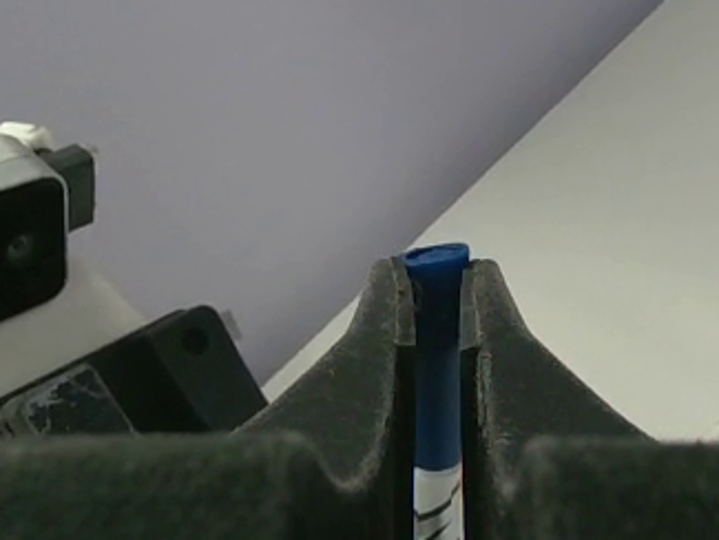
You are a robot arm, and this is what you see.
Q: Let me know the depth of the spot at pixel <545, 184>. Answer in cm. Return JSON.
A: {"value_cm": 69.4}
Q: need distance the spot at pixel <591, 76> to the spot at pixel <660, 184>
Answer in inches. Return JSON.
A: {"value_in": 8.6}
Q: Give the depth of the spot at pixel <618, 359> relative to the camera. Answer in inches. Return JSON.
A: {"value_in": 19.7}
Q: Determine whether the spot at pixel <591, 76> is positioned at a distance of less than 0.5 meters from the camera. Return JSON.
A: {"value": false}
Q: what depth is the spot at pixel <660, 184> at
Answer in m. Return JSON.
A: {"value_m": 0.587}
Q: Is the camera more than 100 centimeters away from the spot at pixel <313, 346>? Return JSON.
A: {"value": false}
